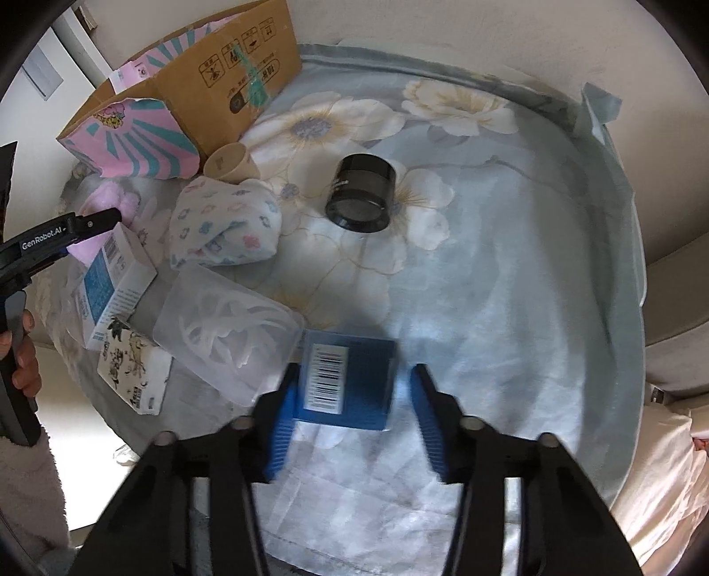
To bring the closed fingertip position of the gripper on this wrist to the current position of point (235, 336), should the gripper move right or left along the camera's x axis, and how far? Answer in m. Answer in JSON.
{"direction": "left", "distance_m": 0.061}

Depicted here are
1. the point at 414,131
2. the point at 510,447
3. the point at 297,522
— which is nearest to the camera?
the point at 510,447

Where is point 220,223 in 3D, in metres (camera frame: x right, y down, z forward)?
(-0.066, -0.037, 0.120)

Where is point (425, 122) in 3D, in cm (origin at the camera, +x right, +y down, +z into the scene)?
(5.1, -12.6, 16.3)

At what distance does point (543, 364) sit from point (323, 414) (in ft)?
0.39

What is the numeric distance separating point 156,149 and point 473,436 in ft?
0.88

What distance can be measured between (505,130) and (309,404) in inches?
8.88

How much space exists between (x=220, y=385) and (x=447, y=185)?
0.17m

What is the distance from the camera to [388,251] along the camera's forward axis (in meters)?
0.14

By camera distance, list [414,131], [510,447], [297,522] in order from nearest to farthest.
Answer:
[510,447], [297,522], [414,131]

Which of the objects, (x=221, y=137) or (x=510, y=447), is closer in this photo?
(x=510, y=447)

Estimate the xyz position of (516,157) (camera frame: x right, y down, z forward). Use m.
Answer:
(0.115, -0.100, 0.150)

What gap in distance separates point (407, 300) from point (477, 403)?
6.5 cm

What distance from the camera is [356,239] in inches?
5.75

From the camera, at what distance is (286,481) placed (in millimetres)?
116

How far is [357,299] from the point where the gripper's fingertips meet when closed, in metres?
0.04

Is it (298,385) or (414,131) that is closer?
(298,385)

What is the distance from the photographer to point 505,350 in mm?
126

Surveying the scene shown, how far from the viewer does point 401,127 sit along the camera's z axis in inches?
6.46

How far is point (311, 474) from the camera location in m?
0.12

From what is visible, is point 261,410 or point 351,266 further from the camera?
point 351,266

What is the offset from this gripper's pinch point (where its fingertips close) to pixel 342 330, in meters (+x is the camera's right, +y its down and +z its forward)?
(-0.007, -0.020, 0.005)

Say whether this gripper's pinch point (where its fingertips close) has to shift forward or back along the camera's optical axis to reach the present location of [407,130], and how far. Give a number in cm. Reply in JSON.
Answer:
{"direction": "forward", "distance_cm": 3.3}

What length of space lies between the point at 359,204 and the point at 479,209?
7.2 cm

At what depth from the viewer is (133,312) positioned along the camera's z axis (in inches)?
6.01

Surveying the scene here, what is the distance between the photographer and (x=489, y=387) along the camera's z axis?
0.12 metres

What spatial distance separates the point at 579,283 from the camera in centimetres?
12.6
